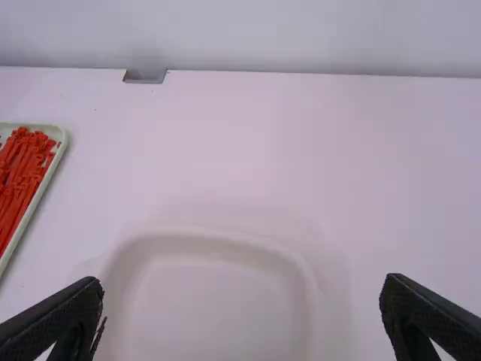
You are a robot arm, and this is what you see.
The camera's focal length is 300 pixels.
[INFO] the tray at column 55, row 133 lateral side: Left
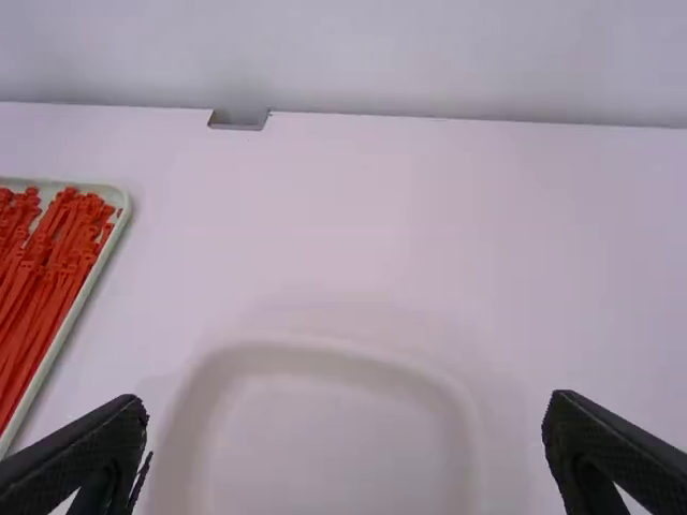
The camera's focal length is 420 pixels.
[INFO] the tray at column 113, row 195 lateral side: Left
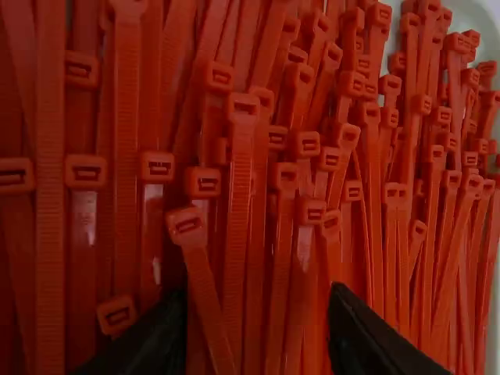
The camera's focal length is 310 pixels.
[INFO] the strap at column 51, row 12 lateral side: Left
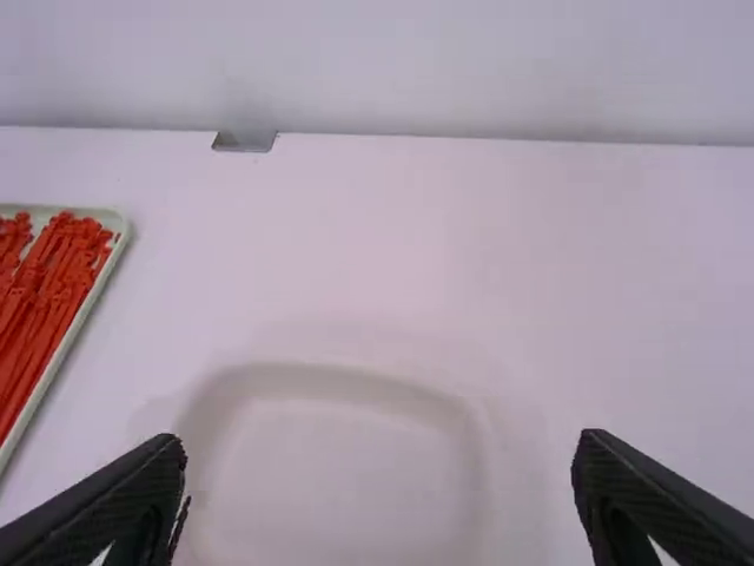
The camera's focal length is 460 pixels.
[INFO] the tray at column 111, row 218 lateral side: Left
